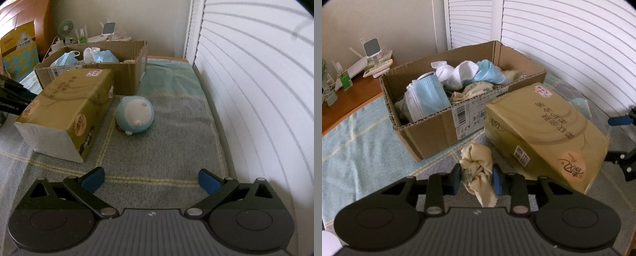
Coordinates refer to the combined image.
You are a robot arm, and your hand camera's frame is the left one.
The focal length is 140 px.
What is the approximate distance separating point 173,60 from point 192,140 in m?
0.285

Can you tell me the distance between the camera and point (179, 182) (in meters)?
0.149

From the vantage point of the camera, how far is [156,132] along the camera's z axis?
18.8cm

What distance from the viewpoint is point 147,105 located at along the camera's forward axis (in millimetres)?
169

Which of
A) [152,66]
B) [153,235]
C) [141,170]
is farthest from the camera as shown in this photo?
[152,66]

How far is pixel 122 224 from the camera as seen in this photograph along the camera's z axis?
0.047 metres

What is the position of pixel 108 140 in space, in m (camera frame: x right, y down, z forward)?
(-0.056, 0.006, 0.184)

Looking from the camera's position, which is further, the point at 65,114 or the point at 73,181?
the point at 65,114

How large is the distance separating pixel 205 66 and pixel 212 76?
0.240 feet

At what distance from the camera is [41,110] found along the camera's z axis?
0.424 ft

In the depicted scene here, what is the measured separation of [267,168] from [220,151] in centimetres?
7.6

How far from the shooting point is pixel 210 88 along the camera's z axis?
0.285 metres

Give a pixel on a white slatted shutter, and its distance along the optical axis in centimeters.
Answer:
(255, 88), 13.4 centimeters

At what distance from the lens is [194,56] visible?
1.338 ft

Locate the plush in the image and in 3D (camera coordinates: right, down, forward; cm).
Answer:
(135, 114), at (-1.9, -2.2, 16.2)

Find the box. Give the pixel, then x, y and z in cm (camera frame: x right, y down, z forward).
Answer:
(125, 78), at (-4.3, -9.0, 22.1)

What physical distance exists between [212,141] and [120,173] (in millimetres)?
126

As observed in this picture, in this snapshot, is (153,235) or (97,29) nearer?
(153,235)

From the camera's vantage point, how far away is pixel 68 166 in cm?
15.4

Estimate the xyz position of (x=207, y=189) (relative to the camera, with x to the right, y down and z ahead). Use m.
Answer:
(0.047, 0.046, 0.113)
